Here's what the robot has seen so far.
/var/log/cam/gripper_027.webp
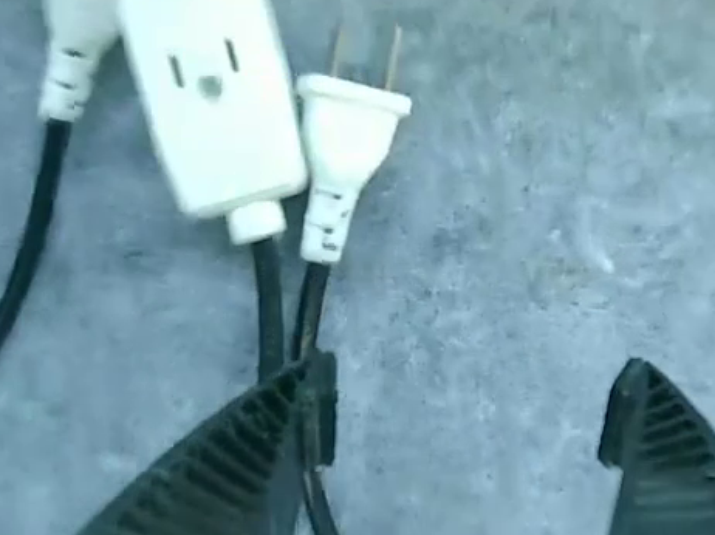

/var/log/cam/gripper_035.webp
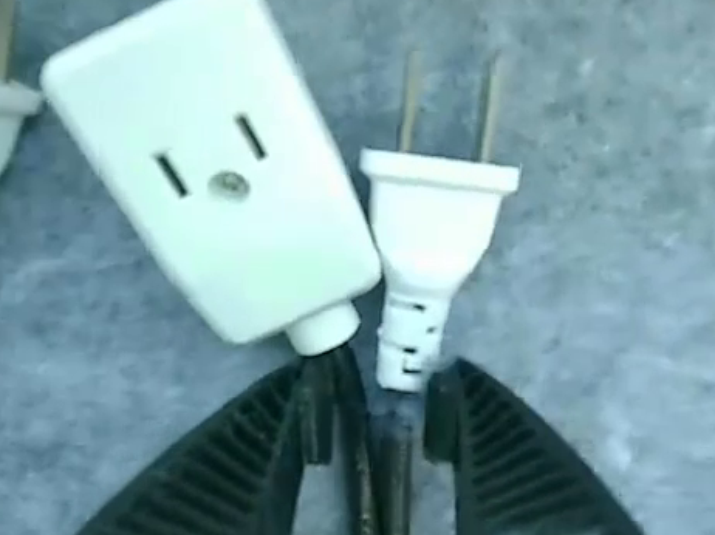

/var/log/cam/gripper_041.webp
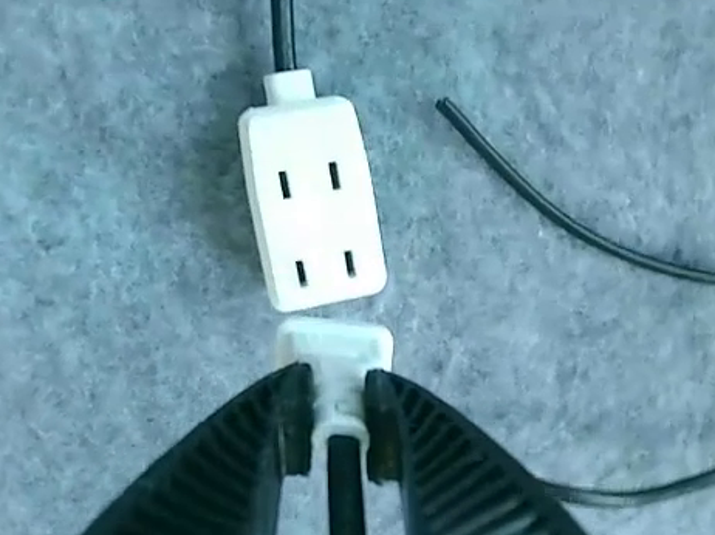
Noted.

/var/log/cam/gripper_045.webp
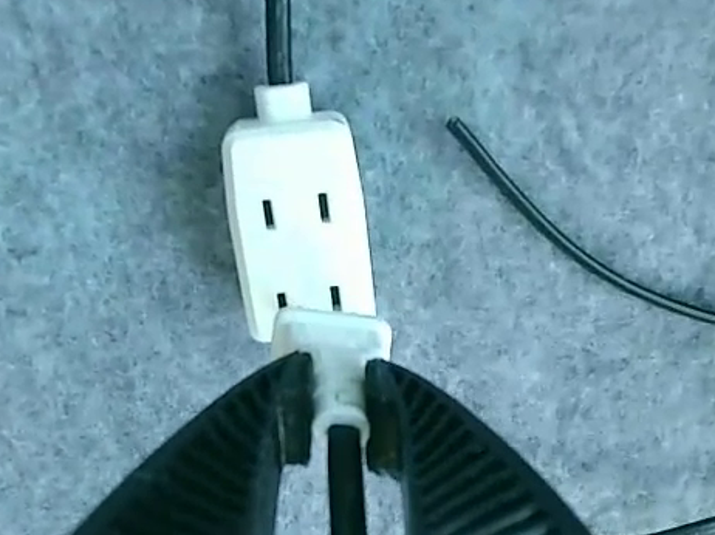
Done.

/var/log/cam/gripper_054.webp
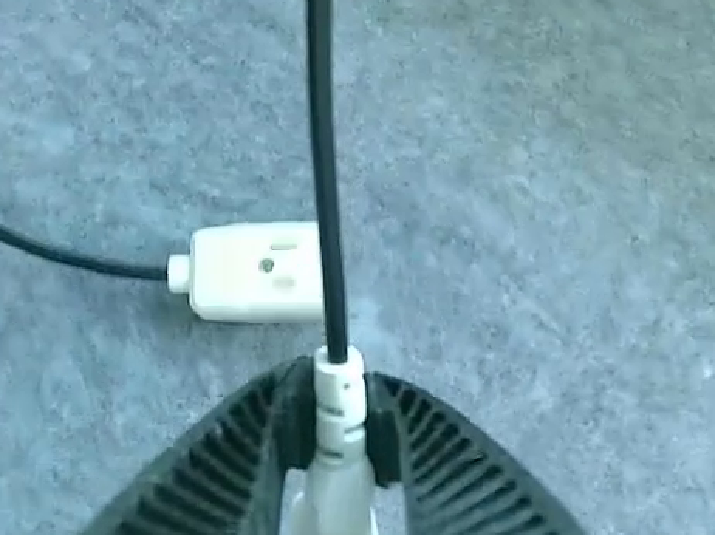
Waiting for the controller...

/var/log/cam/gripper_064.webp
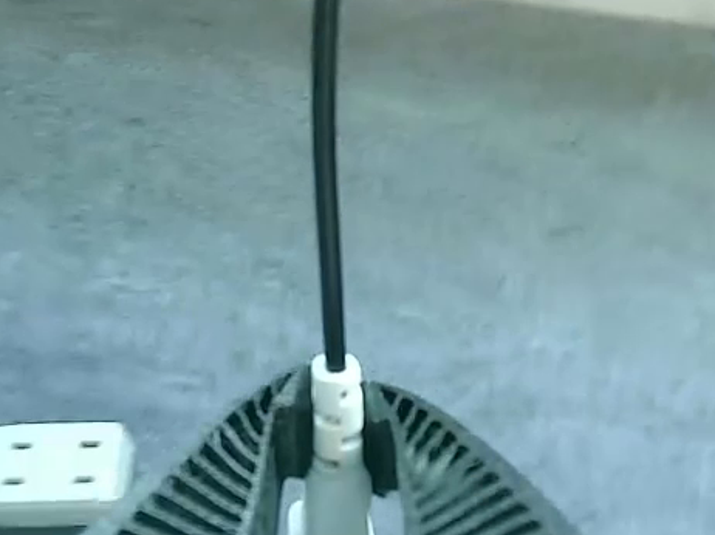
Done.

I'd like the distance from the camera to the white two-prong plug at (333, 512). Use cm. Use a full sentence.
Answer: Along the camera's viewing axis, the white two-prong plug at (333, 512) is 12.0 centimetres out.
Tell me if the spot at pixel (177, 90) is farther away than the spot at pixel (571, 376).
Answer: yes
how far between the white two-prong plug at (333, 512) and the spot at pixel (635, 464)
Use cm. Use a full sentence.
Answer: A straight line from the white two-prong plug at (333, 512) to the spot at pixel (635, 464) would be 17.3 centimetres long.
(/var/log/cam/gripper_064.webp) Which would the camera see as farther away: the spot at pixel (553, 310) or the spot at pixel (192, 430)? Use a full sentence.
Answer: Of the spot at pixel (553, 310) and the spot at pixel (192, 430), the one sitting further away is the spot at pixel (553, 310).
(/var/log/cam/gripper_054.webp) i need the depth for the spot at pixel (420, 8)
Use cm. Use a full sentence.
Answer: The camera depth at the spot at pixel (420, 8) is 28.6 centimetres.
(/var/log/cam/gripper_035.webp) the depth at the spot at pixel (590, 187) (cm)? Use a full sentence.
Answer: The range from the camera to the spot at pixel (590, 187) is 11.4 centimetres.
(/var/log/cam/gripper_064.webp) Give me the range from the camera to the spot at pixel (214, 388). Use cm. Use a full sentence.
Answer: The spot at pixel (214, 388) appears at a camera distance of 25.7 centimetres.
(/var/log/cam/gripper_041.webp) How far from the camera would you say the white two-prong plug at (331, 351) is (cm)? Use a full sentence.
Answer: Measured from the camera, the white two-prong plug at (331, 351) is 13.3 centimetres away.
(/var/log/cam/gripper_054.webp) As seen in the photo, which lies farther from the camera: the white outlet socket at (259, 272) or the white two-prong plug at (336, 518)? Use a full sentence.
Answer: Depth comparison of the white outlet socket at (259, 272) and the white two-prong plug at (336, 518): the farther is the white outlet socket.
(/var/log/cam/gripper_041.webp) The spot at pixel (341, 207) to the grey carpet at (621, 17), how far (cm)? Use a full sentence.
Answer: The 3D distance between the spot at pixel (341, 207) and the grey carpet at (621, 17) comes to 9.3 centimetres.
